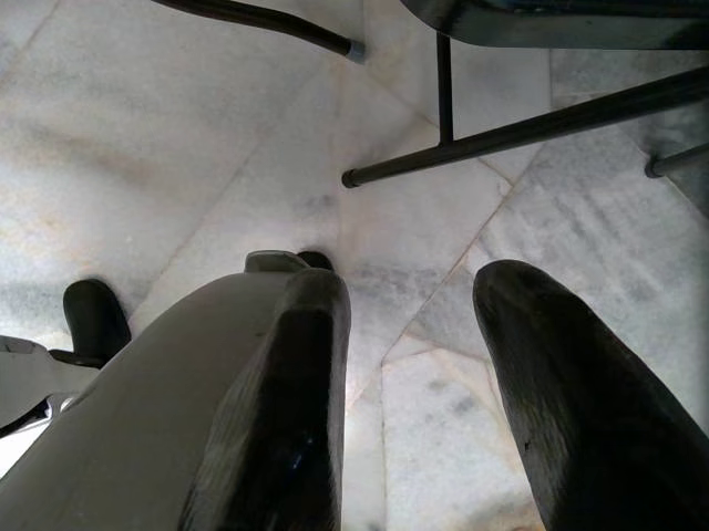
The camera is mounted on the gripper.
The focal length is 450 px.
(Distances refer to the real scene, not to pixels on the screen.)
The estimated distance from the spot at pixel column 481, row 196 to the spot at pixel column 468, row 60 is 18.9 cm.
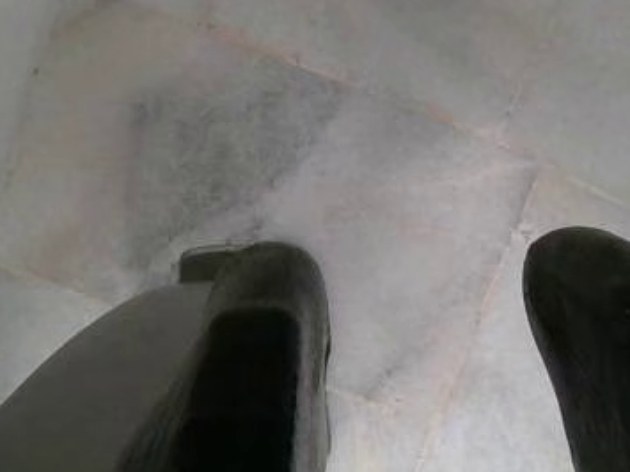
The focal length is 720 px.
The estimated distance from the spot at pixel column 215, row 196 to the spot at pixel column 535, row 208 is 27.9 cm.
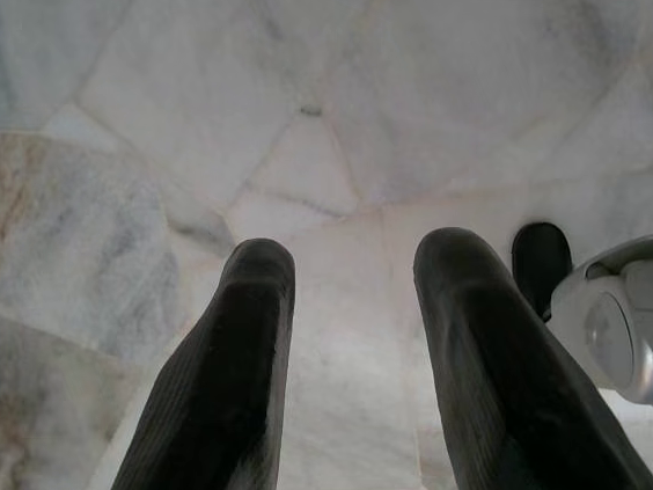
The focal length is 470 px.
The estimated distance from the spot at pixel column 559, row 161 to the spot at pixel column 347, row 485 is 54.9 cm.
